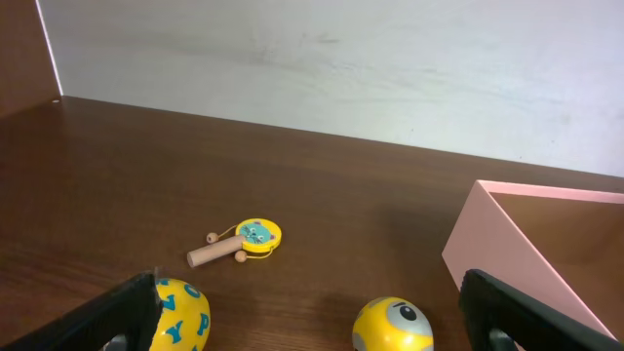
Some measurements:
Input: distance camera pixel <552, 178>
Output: ~22.6 in
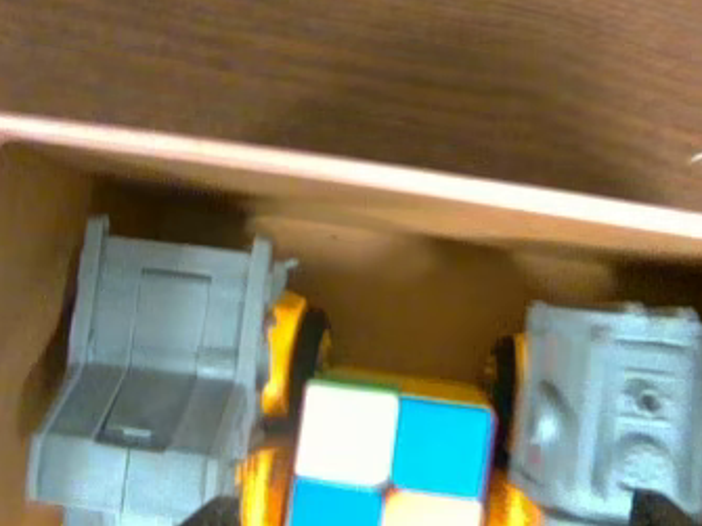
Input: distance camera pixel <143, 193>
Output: ~8.3 in
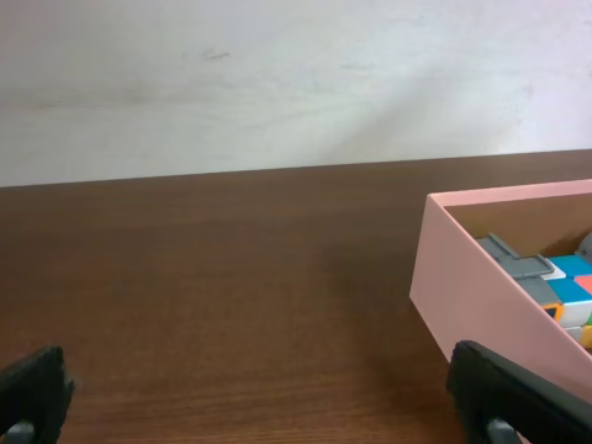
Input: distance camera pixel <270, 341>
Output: ~12.8 in
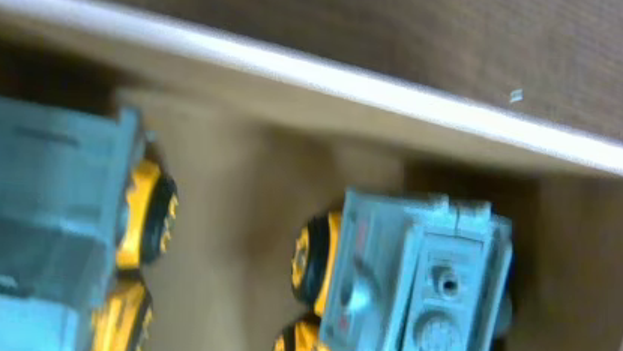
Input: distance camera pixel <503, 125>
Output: ~4.3 in
